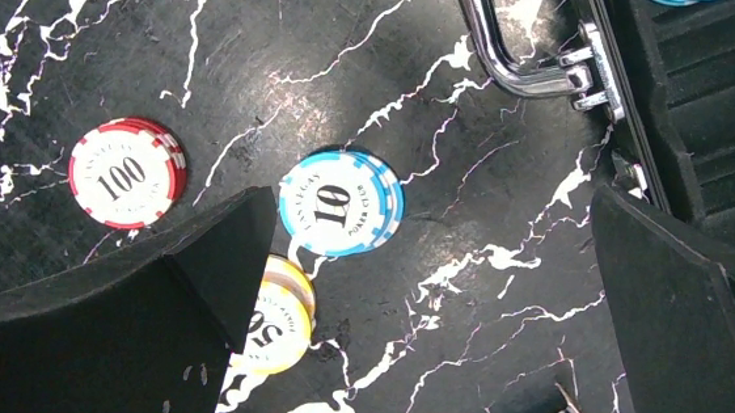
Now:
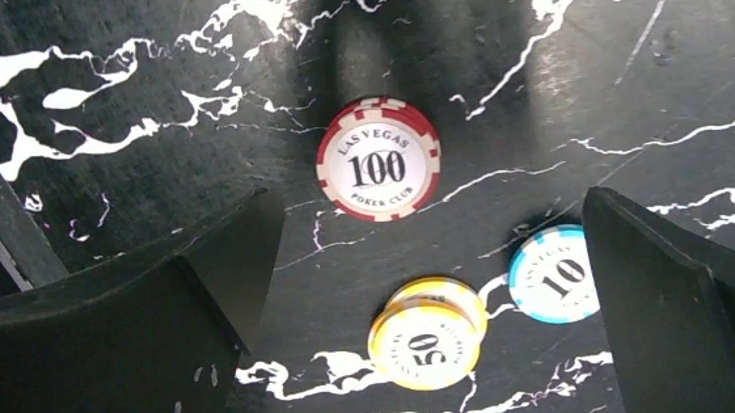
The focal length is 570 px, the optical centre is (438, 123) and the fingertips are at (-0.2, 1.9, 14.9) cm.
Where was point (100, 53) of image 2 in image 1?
out of view
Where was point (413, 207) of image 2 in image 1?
[168, 199]
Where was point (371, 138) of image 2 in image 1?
[102, 155]
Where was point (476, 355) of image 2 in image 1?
[308, 317]
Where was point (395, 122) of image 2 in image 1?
[112, 133]
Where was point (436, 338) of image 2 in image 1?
[261, 313]
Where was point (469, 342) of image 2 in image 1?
[291, 305]
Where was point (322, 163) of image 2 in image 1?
[78, 193]
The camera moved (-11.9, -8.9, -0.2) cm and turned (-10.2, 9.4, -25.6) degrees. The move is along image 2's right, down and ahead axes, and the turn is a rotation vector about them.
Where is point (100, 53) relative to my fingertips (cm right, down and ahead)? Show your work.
In image 1: out of view, so can't triangulate
Estimated depth ~ 17.9 cm
Right of the camera = (x - centre x) * depth / focal length = (100 - 438) * 17.9 / 570 = -10.6 cm
Down from the camera = (y - centre y) * depth / focal length = (53 - 123) * 17.9 / 570 = -2.2 cm
Offset = (right, down, depth) - fingertips = (-10.6, -2.2, 17.9) - (-0.2, 1.9, 14.9) = (-10.4, -4.1, 3.0) cm
If I closed now, would that point be between the fingertips? no
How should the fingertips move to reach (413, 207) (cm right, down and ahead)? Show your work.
In image 1: (168, 199)
Lens distortion: small
With the camera's turn undone = (168, 199) rotated by (10.2, -9.4, 25.6) degrees = (58, -58)
Parallax in x = 58 - 413 = -355 px
Pixels from centre = 58 - 438 = -380 px
Depth = (focal length * move right - pixels from centre * move ahead) / parallax = (570 * (-11.9) - (-380) * (-0.2)) / (-355) = (-6783 - 76) / (-355) = -6859 / (-355) = 19.3 cm
Right of the camera = (x - centre x) * depth / focal length = (413 - 438) * 19.3 / 570 = -0.8 cm
Down from the camera = (y - centre y) * depth / focal length = (207 - 123) * 19.3 / 570 = 2.8 cm
Offset = (right, down, depth) - fingertips = (-0.8, 2.8, 19.3) - (-0.2, 1.9, 14.9) = (-0.6, 0.9, 4.4) cm
If I closed now, would that point be between the fingertips? no
